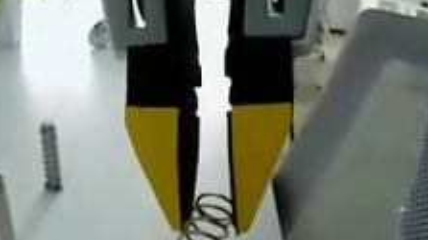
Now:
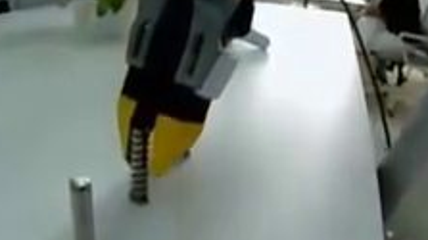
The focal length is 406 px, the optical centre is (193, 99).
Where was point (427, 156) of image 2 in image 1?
[329, 163]
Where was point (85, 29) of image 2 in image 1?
out of view
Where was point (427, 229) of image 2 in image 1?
out of view
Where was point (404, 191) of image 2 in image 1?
[307, 202]
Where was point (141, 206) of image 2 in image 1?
out of view
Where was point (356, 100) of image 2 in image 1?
hidden
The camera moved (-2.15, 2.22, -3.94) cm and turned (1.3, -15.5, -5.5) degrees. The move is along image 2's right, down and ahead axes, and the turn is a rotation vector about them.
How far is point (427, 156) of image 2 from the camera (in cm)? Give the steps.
In image 1: (329, 163)
Lens distortion: too large to triangulate
Depth ≈ 30.5 cm
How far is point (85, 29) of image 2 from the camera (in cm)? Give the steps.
In image 1: out of view, so can't triangulate
Depth ≈ 93.5 cm
